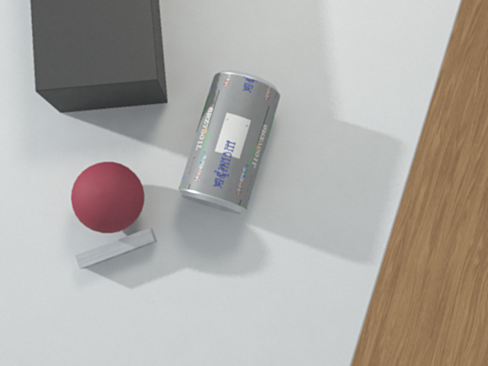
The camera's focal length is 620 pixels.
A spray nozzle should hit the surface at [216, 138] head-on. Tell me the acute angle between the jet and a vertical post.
19 deg
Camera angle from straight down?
8 deg
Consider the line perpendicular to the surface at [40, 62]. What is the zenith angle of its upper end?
0 deg
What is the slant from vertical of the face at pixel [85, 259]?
90 deg
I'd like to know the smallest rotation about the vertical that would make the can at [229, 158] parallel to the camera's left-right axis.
73 deg
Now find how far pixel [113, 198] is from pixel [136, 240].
57mm
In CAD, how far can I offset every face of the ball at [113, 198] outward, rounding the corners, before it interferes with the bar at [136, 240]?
7mm
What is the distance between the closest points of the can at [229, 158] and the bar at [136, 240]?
42mm
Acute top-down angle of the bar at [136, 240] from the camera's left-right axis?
21 deg
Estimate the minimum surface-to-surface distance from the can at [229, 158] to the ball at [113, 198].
32mm
